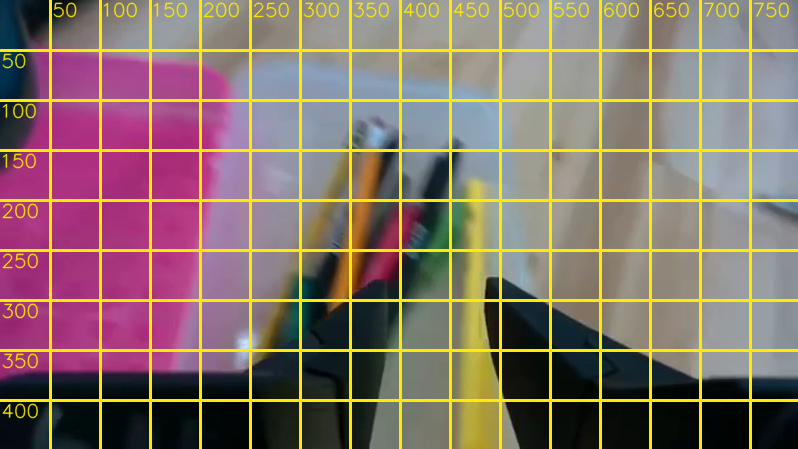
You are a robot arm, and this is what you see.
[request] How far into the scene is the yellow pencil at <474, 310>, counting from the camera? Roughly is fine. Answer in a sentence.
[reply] The yellow pencil at <474, 310> has a depth from the camera of 185 mm.
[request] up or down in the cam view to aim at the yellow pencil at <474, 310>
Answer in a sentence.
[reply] To be aimed dead at the yellow pencil at <474, 310>, I should move in my camera view down.
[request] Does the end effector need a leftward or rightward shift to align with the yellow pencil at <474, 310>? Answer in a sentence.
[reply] Measured against the claw, the yellow pencil at <474, 310> lies right.
